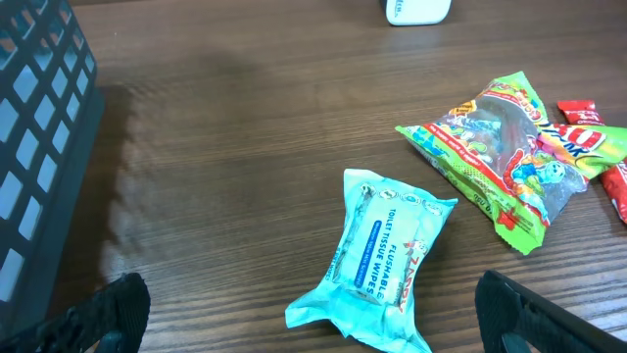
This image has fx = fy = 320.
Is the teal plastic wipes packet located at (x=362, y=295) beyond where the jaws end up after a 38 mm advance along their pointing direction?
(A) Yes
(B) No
(A)
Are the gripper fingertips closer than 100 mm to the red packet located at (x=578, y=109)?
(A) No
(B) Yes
(A)
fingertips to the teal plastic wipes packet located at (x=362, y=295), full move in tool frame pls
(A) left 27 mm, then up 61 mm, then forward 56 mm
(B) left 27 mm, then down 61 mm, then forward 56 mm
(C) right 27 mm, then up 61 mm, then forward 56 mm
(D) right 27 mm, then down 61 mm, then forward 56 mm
(D)
